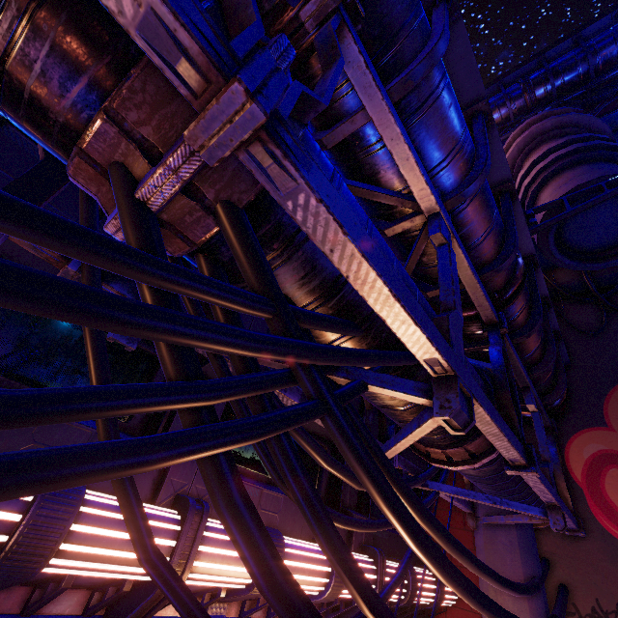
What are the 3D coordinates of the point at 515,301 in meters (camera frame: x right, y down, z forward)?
(3.78, -0.13, 5.67)

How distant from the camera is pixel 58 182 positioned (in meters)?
2.39

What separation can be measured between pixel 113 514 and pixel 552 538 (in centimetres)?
965

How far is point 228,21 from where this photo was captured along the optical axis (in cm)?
154

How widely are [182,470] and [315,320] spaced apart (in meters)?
3.85

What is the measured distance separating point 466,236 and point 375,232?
2672 mm

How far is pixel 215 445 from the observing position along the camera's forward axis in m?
1.35

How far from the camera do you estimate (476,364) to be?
505cm

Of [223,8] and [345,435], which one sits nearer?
[223,8]

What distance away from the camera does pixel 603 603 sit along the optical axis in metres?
6.54

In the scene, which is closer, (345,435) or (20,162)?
(345,435)

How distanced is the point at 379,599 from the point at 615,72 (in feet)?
133

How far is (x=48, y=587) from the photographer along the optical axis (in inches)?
132

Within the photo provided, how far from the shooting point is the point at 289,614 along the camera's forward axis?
1696 mm

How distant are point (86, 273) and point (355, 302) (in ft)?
6.62

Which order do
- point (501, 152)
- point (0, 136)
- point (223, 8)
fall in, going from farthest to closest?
1. point (501, 152)
2. point (0, 136)
3. point (223, 8)

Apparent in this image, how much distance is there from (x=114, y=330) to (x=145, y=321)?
0.32 ft

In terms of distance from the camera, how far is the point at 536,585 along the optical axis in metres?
5.86

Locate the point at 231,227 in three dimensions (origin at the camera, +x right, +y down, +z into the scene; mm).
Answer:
(-450, -473, 1790)

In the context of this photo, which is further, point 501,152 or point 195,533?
point 501,152

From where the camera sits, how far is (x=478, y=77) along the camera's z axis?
14.4 ft

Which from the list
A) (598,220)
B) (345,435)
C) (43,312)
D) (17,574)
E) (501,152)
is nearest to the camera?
(43,312)

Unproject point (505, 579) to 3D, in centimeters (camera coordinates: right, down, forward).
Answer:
(291, 401, 457)
